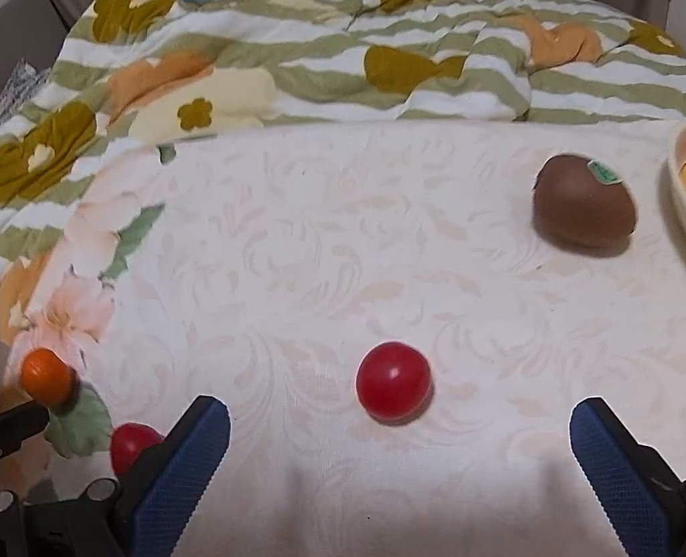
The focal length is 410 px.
Q1. Tell me: the brown kiwi near 584,212 or the green-striped flowered quilt near 276,51, which is nearer the camera?
A1. The nearer one is the brown kiwi.

Q2. How far from the camera would you say the point at 418,73 is? Report lengths in inches.
A2. Its depth is about 23.4 inches.

Q3. Can you tell how far the point at 663,210 is from the camera? Report lengths in inches.
A3. Somewhere near 8.3 inches.

Q4. How much extra depth does the point at 440,236 have over the small red fruit near 395,382? Report lengths in inches.
A4. The point at 440,236 sits 2.5 inches further back.

Q5. Which is nearer in depth, the point at 163,212 or the point at 595,477?
A5. The point at 595,477 is in front.

